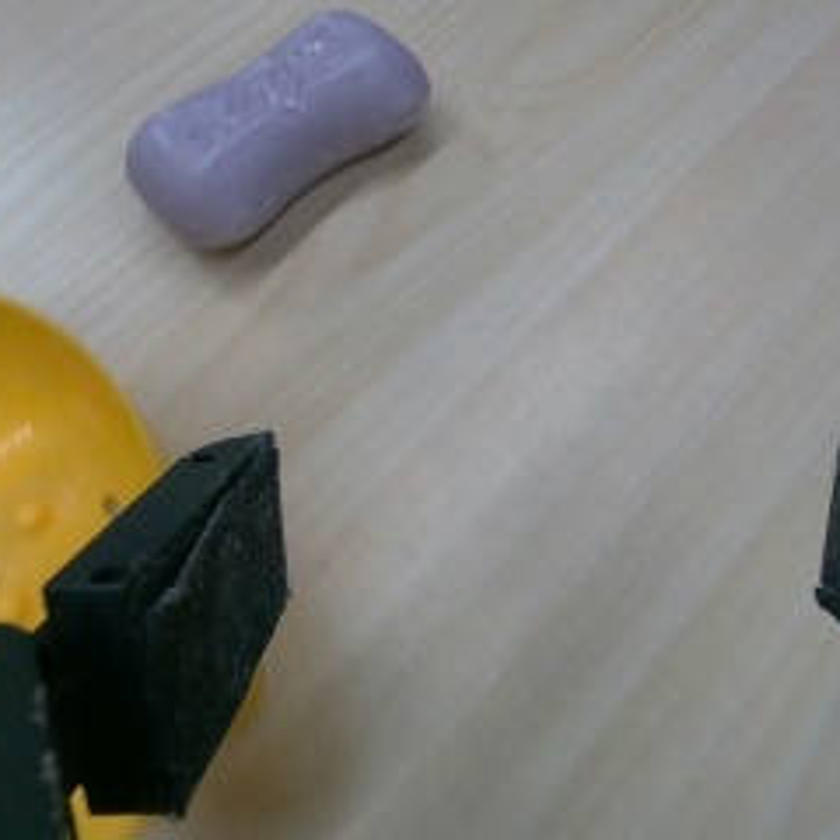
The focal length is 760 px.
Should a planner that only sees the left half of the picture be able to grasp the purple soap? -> yes
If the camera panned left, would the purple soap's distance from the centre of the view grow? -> no
